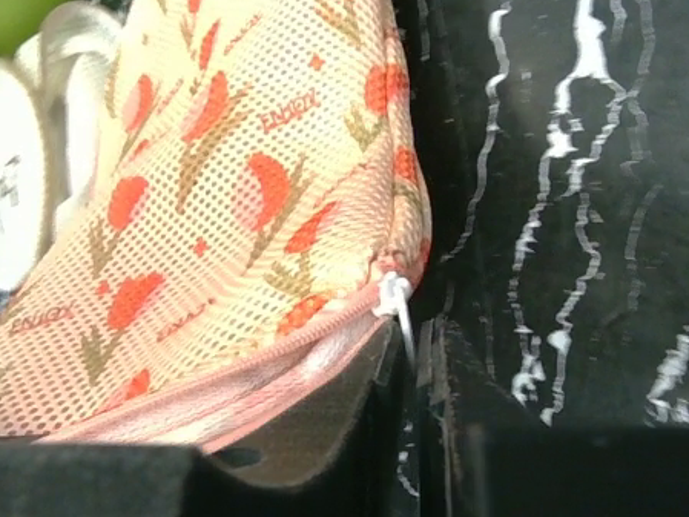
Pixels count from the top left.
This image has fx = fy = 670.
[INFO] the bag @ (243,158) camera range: 24 centimeters
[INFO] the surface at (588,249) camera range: 22 centimeters
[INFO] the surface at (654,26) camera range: 20 centimeters
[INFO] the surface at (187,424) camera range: 17 centimeters
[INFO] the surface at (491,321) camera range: 25 centimeters
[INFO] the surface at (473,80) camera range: 25 centimeters
